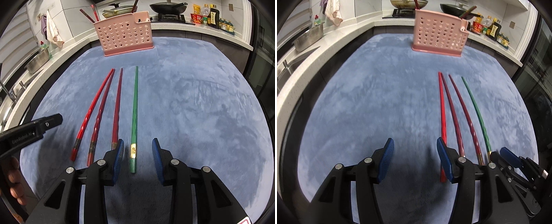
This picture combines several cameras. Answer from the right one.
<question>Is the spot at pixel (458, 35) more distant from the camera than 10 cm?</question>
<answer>yep</answer>
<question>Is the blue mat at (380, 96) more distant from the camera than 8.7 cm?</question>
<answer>yep</answer>
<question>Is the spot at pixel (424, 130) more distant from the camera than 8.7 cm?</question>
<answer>yep</answer>
